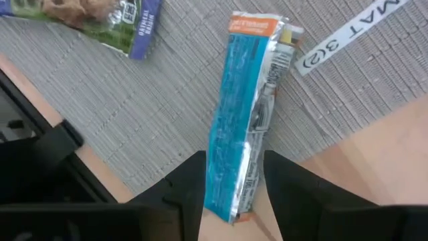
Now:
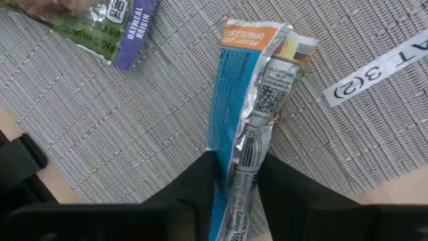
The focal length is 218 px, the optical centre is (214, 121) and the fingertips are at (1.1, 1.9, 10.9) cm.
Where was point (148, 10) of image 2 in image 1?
[152, 11]
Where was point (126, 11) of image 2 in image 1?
[136, 14]
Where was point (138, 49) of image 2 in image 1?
[147, 42]
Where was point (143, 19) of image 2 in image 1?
[149, 19]
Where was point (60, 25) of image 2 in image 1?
[89, 30]
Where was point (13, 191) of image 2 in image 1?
[58, 167]
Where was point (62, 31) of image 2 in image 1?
[91, 34]
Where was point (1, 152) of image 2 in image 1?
[45, 137]
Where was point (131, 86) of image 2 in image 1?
[144, 73]
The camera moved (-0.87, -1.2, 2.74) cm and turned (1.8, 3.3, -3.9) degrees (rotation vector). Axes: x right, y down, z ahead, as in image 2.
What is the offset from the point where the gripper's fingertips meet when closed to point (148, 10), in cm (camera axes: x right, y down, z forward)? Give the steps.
Match in image 1: (152, 11)
Lens distortion: small
Corrected for the turn = (152, 11) rotated by (-1.8, -3.3, 3.9) degrees = (147, 13)
Disparity in y = 13 - 10 = 3 px, too small to triangulate
Depth ~ 9.2 cm
Right of the camera = (x - centre x) * depth / focal length = (148 - 214) * 9.2 / 218 = -2.8 cm
Down from the camera = (y - centre y) * depth / focal length = (10 - 121) * 9.2 / 218 = -4.7 cm
From the fingertips = (right, down, depth) - fingertips = (-2.8, -4.7, 9.2) - (1.1, 1.9, 10.9) = (-3.9, -6.6, -1.7) cm
Between the fingers? no
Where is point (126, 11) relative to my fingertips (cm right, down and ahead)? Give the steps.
Match in image 1: (136, 14)
Lens distortion: small
Corrected for the turn = (136, 14) rotated by (-1.8, -3.3, 3.9) degrees = (130, 15)
Disparity in x = 130 - 126 = 4 px, too small to triangulate
Depth ~ 9.1 cm
Right of the camera = (x - centre x) * depth / focal length = (126 - 214) * 9.1 / 218 = -3.7 cm
Down from the camera = (y - centre y) * depth / focal length = (11 - 121) * 9.1 / 218 = -4.6 cm
From the fingertips = (right, down, depth) - fingertips = (-3.7, -4.6, 9.1) - (1.1, 1.9, 10.9) = (-4.8, -6.5, -1.8) cm
Between the fingers? no
